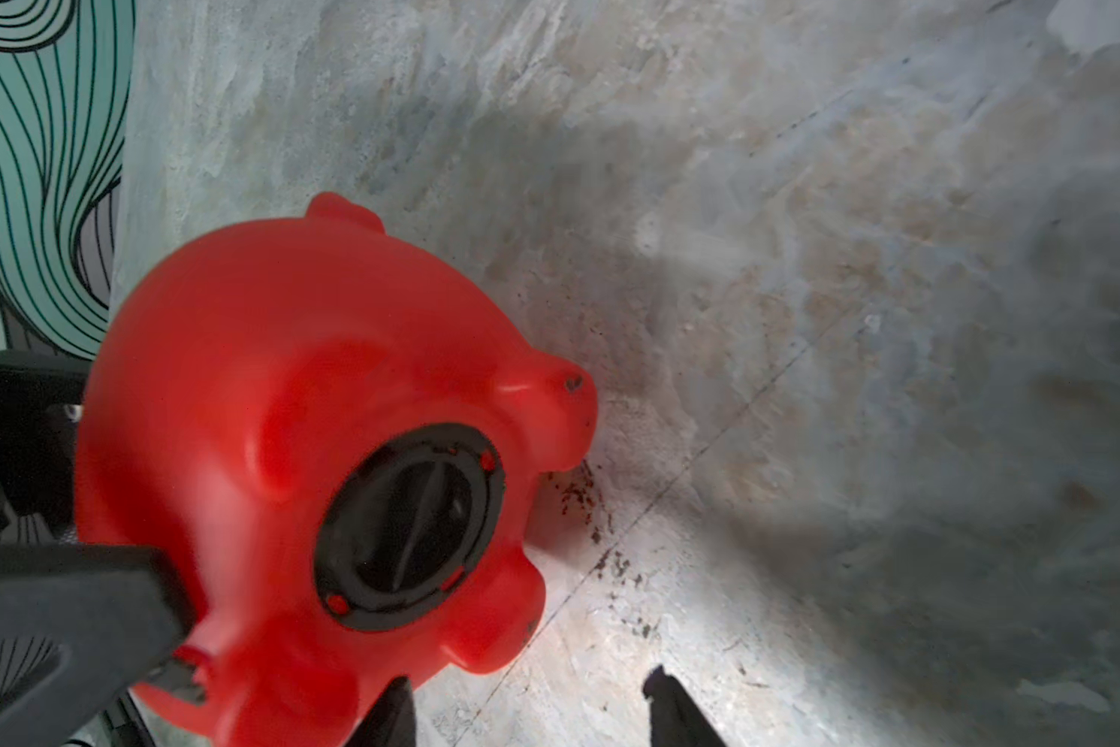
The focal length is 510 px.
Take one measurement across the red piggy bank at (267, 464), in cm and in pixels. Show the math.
True span ≈ 10.7 cm
Edges: (105, 338), (514, 656)
Span in pixels = √((514 − 105)² + (656 − 338)²) = 518 px
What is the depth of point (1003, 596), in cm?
9.5
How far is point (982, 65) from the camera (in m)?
0.098
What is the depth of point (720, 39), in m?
0.127
